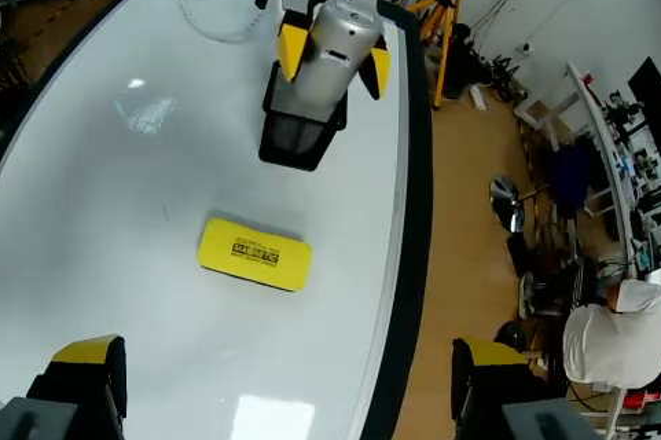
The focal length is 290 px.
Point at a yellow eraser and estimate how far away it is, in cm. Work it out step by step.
Position in the image: (237, 250)
Opposite edges: (201, 240), (308, 269)
Size in the image = √((308 - 201)² + (269 - 240)²) = 111 px
True size ≈ 10.8 cm
Depth = focal length · true size / size in the image = 290 · 10.8 / 111 = 28.2 cm
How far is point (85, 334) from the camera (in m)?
0.24
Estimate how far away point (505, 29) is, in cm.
153.7
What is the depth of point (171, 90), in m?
0.35
